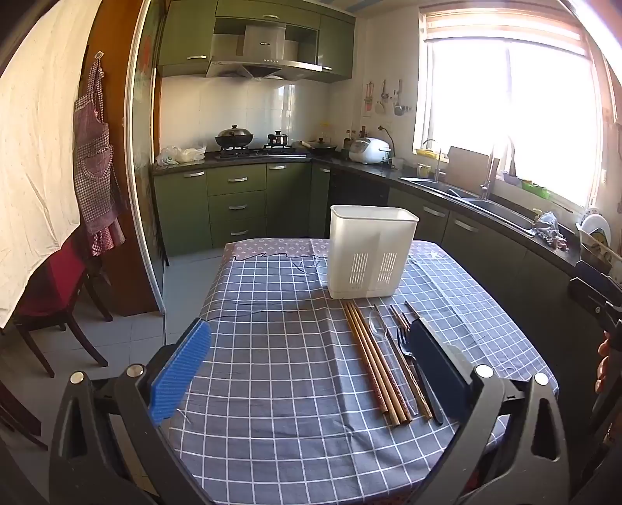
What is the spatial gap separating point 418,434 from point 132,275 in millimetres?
1456

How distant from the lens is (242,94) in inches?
72.38

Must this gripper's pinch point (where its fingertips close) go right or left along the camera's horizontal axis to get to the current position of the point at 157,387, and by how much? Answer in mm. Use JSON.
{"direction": "left", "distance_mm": 51}

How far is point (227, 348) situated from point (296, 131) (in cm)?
240.6

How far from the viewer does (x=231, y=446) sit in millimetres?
186

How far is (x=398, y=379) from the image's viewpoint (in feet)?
0.91

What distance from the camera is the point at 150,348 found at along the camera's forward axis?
3.362 ft

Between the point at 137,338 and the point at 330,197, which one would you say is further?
the point at 330,197

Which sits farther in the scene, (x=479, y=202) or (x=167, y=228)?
(x=167, y=228)

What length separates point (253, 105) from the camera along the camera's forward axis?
1.94 meters

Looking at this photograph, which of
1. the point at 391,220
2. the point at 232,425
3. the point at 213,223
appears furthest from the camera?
the point at 213,223

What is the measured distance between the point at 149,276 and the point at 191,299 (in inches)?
14.94

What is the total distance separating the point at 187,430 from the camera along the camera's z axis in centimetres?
19.0

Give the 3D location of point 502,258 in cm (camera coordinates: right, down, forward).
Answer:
(77.8, 1.8, 73.0)

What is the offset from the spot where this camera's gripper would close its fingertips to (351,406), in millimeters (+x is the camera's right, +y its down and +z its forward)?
(52, 149, 113)

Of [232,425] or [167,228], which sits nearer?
[232,425]

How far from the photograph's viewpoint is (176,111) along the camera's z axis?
1.62m

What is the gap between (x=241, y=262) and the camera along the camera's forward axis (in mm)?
530

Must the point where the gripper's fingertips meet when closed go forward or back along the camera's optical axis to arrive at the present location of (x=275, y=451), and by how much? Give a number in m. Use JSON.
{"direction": "forward", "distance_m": 0.057}

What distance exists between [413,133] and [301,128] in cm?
119.1

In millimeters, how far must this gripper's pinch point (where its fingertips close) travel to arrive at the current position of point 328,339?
232

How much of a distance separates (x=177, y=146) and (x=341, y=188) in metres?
1.51

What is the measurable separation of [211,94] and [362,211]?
2147 millimetres

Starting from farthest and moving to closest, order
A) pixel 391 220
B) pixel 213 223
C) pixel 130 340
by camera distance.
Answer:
pixel 213 223 > pixel 130 340 > pixel 391 220

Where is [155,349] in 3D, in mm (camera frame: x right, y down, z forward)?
(-836, 514, 1031)

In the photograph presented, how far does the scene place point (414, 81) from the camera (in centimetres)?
138.7

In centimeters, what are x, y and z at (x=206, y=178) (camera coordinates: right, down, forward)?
(-75.8, -55.8, 158.9)
